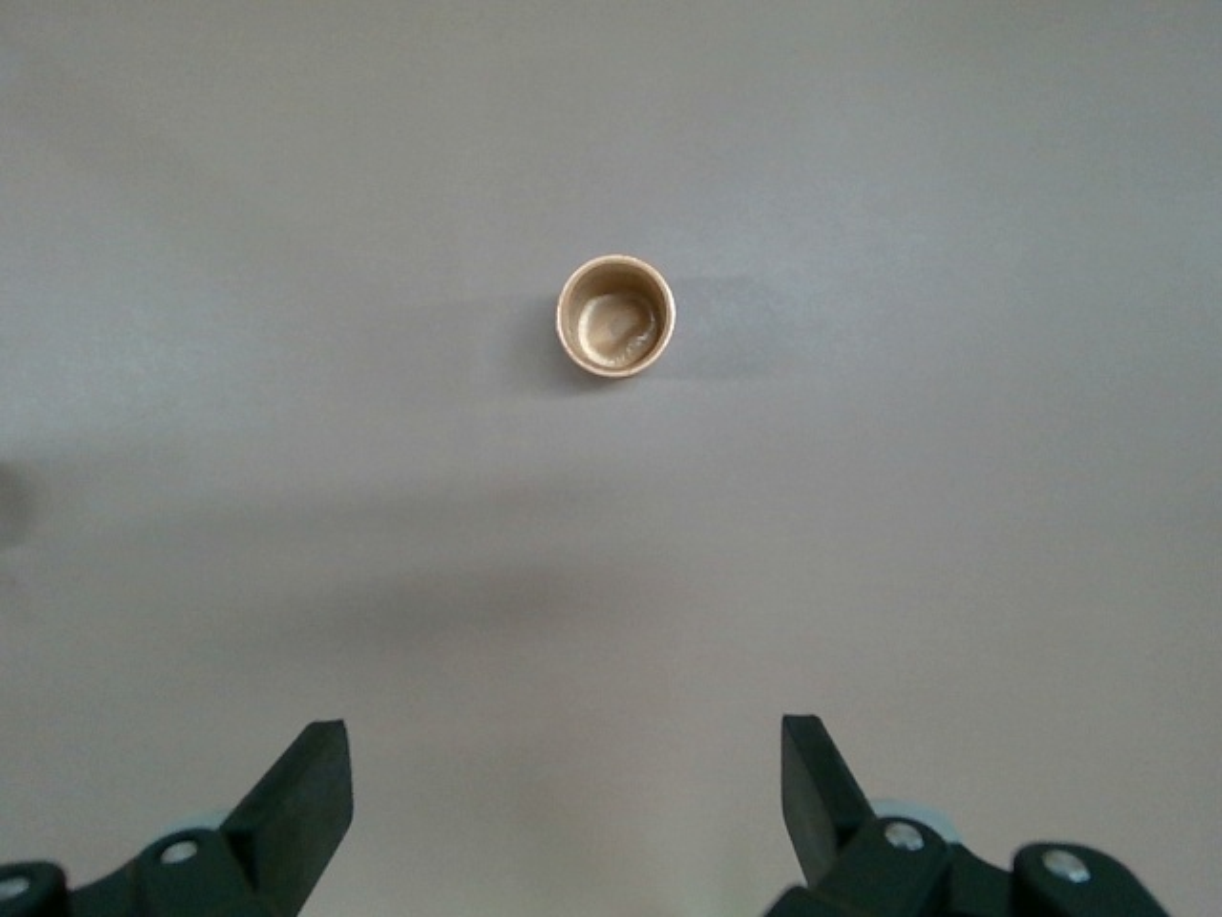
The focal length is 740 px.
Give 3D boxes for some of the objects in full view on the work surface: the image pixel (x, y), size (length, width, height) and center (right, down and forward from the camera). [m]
1. small brown cup: [615, 312], [0.087, 0.086, 0.089], [0.003, -0.108, 0.584] m

